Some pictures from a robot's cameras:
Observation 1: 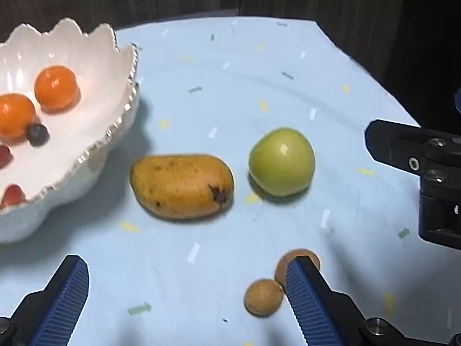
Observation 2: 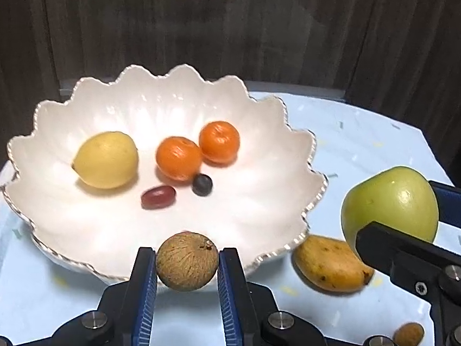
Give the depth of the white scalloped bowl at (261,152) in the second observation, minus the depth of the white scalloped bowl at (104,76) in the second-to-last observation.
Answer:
47 mm
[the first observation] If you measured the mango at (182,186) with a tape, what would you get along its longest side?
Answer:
69 mm
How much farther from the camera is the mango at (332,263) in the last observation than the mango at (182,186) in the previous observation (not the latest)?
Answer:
34 mm
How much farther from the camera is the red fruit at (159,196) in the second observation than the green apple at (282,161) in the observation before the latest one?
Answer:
89 mm
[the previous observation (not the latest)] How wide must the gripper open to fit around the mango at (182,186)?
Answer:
45 mm
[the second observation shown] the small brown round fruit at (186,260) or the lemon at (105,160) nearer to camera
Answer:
The small brown round fruit
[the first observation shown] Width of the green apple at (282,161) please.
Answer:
47 mm
